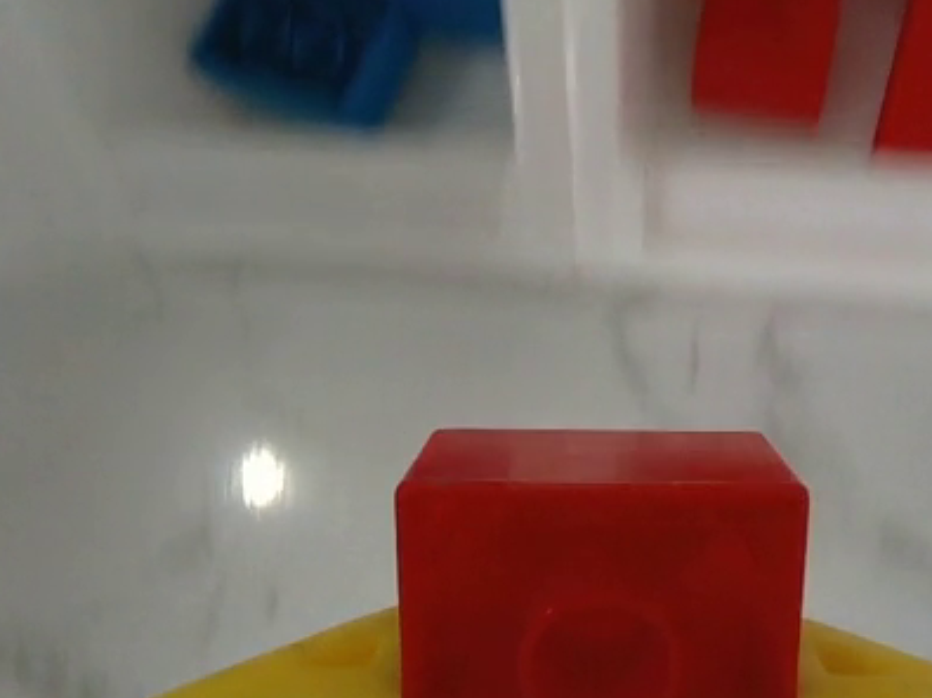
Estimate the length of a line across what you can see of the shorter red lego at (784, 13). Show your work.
True size ≈ 3.2 cm
Opposite edges: (705, 2), (838, 21)
Apparent size = √((838 − 705)² + (21 − 2)²) = 134 px
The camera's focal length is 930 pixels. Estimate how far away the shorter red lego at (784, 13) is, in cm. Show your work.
Distance = focal length × true size ÷ apparent size = 930 × 3.2 ÷ 134 = 22.2 cm
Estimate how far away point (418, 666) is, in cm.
6.8
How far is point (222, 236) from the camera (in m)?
0.214
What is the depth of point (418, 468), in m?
0.073
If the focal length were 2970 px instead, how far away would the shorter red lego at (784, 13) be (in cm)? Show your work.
Distance = focal length × true size ÷ apparent size = 2970 × 3.2 ÷ 134 = 70.9 cm
